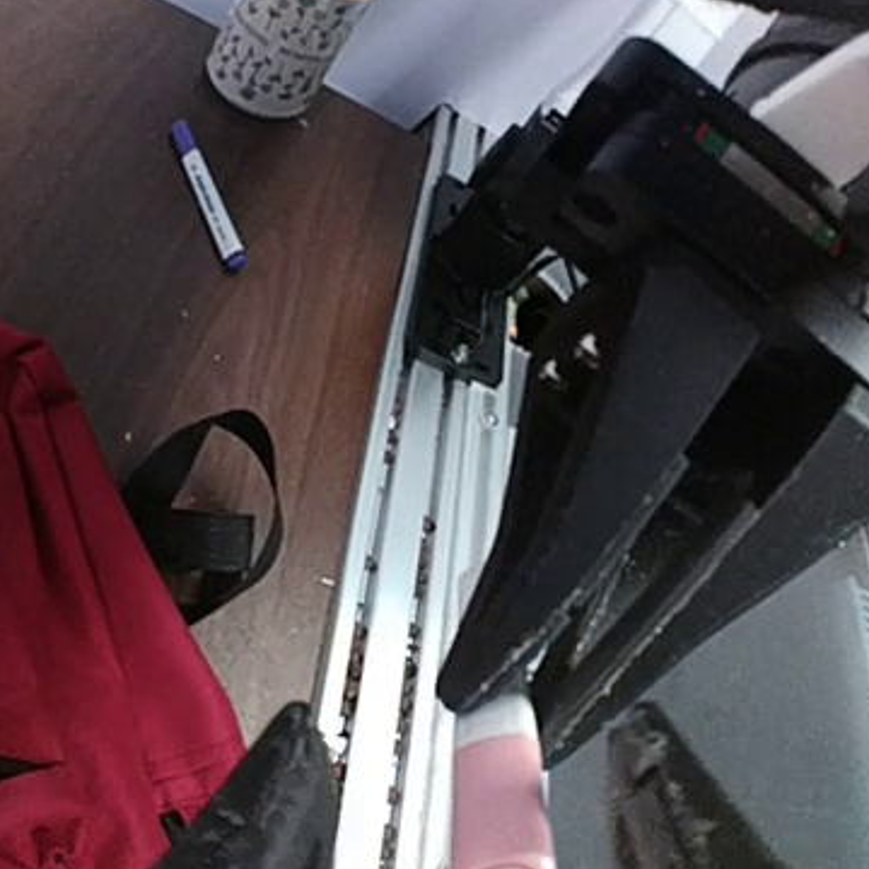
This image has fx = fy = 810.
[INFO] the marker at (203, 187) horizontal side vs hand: Left.
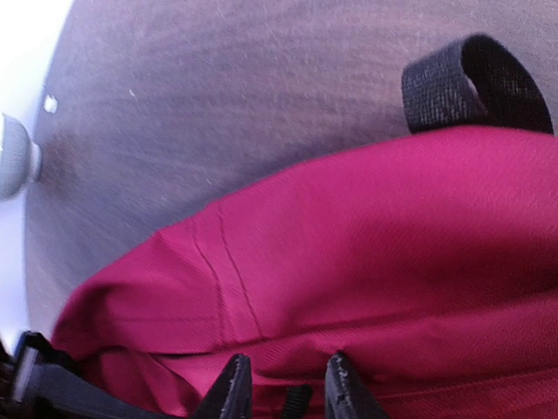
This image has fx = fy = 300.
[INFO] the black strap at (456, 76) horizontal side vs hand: Right.
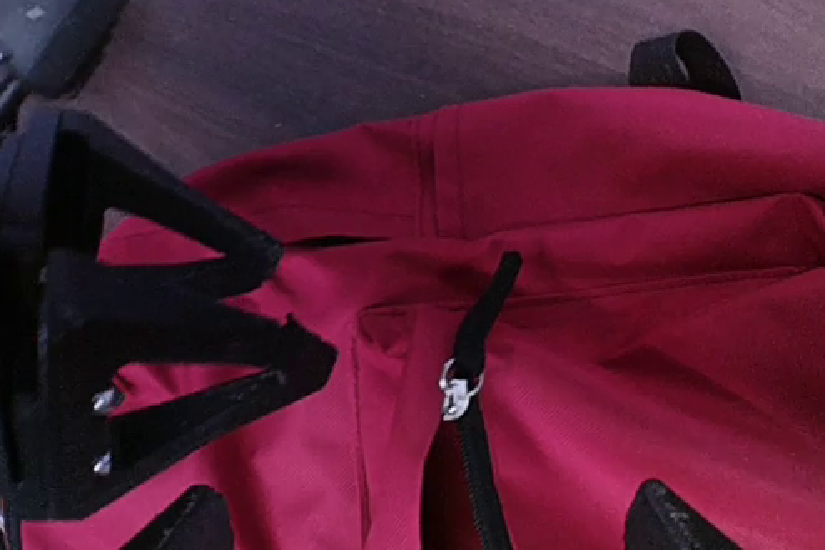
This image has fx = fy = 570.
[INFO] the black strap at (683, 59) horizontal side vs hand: Right.
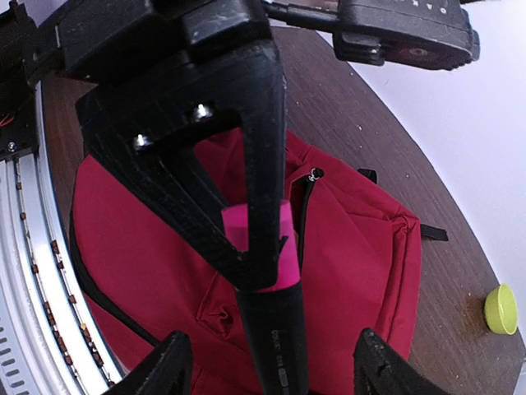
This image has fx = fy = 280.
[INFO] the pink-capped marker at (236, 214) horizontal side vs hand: Left.
